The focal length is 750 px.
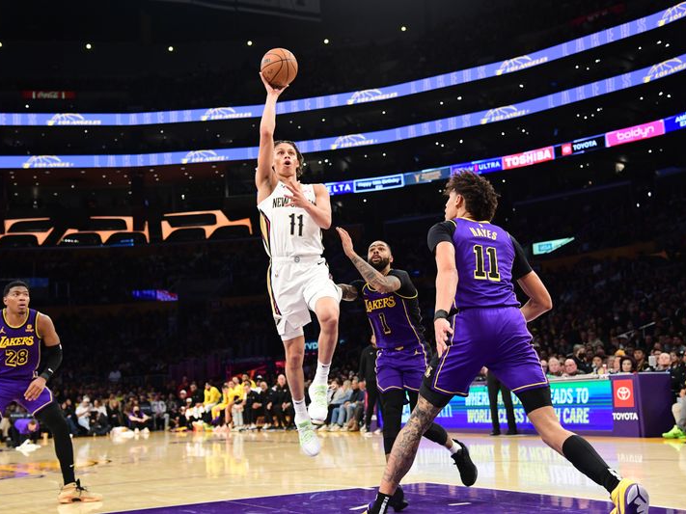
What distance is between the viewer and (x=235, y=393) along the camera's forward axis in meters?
23.3

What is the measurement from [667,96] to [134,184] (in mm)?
28449

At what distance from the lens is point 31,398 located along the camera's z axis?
7.68 metres

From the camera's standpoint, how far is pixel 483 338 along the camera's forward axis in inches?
192

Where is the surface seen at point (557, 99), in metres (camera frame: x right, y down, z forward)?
(9.54, -7.01, 33.47)

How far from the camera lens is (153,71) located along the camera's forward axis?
4482 cm

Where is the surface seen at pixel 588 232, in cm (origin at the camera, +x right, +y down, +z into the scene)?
(1027, -101, 3154)

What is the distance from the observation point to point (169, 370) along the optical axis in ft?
112

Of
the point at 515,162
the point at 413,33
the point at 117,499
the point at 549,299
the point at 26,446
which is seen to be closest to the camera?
the point at 549,299

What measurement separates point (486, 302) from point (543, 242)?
99.5 feet

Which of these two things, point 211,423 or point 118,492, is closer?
point 118,492

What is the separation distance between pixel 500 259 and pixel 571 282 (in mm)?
25470

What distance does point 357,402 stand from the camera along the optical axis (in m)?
18.9

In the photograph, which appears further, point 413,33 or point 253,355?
point 413,33

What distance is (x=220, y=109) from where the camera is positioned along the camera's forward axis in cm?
3992

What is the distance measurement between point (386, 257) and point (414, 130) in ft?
104

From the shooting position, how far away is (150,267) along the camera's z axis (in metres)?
40.4

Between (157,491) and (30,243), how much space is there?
33058 mm

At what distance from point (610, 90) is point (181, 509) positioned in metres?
29.7

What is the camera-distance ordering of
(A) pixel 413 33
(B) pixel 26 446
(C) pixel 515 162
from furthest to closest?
(A) pixel 413 33, (C) pixel 515 162, (B) pixel 26 446

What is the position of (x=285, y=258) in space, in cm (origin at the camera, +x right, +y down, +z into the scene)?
(-47, 2, 605)

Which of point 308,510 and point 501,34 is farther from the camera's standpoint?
point 501,34

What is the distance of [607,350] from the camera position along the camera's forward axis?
21.6m
